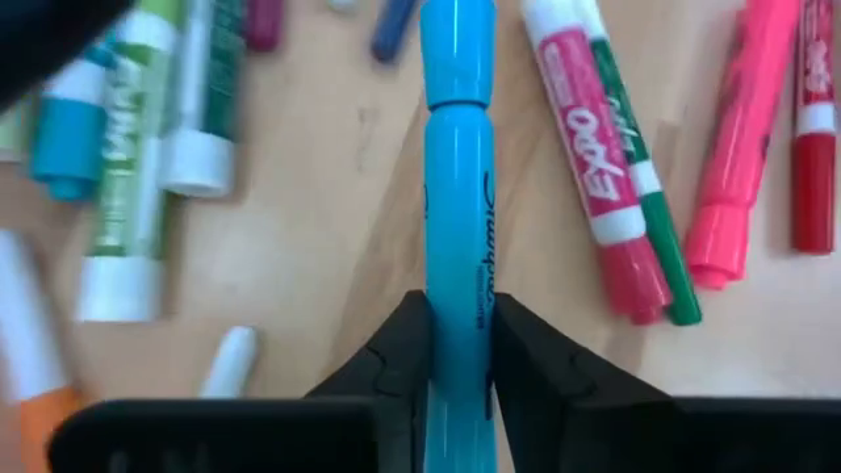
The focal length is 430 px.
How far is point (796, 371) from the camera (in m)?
0.16
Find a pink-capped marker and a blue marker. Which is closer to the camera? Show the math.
Pink-capped marker: pixel (632, 271), depth ≈ 14.0 cm
Blue marker: pixel (465, 287), depth ≈ 9.4 cm
Comparison: 9.4 < 14.0
Closer: blue marker
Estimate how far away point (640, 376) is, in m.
0.15
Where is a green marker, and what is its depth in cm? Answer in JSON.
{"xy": [685, 310], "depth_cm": 14.8}
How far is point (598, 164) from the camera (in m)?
0.14
